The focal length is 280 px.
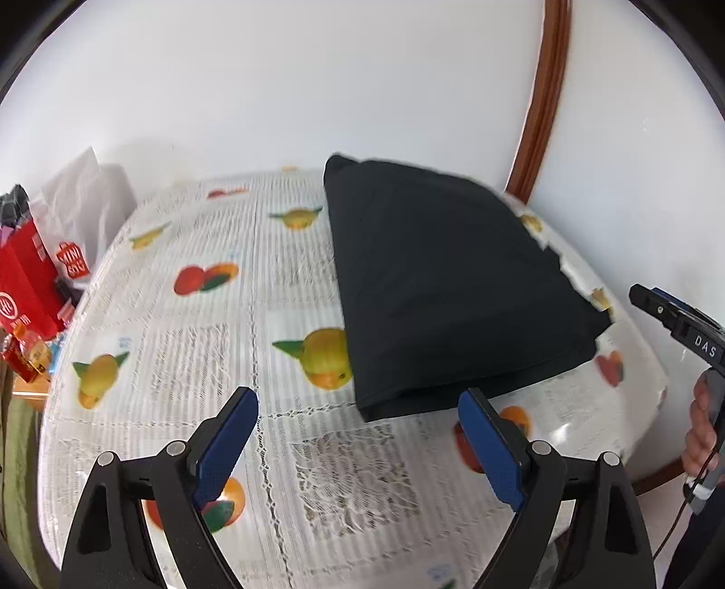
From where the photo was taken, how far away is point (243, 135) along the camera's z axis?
0.463 m

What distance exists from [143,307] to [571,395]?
49.9 centimetres

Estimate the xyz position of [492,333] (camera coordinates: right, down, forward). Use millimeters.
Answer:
(107, 16, 204)

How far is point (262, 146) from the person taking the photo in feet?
1.614

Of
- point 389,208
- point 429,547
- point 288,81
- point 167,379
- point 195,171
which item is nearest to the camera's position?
point 429,547

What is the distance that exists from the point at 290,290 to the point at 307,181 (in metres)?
0.319

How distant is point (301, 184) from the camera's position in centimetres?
49.6

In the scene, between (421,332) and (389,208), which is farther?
(389,208)

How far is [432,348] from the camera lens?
0.197 meters

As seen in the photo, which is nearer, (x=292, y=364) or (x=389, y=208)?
(x=292, y=364)

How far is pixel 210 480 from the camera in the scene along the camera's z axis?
62 millimetres

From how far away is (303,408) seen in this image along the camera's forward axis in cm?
20.9

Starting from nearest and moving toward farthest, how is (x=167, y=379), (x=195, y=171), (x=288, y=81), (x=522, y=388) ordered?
(x=167, y=379)
(x=522, y=388)
(x=288, y=81)
(x=195, y=171)

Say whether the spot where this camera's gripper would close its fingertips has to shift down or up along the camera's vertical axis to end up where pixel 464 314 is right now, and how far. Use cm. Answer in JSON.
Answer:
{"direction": "up", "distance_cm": 3.4}

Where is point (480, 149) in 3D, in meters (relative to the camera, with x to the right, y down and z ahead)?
(0.326, -0.436, 0.601)

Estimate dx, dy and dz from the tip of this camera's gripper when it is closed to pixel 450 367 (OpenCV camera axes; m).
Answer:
(0.066, 0.005, 0.060)

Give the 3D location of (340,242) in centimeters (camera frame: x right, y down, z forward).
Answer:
(-1.9, -7.7, 30.2)

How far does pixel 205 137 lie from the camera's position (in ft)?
1.428

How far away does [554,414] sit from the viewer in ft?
0.722

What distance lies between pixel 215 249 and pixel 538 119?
2.751ft

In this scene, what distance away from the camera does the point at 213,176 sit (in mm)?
503

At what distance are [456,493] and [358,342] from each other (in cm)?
14.3

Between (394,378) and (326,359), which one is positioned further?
(326,359)

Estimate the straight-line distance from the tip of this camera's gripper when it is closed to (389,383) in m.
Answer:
0.059

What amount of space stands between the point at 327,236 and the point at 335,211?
41 mm

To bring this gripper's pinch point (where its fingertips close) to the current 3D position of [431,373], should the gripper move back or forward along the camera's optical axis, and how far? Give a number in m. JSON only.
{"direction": "forward", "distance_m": 0.057}

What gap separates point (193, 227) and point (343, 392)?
0.350 m
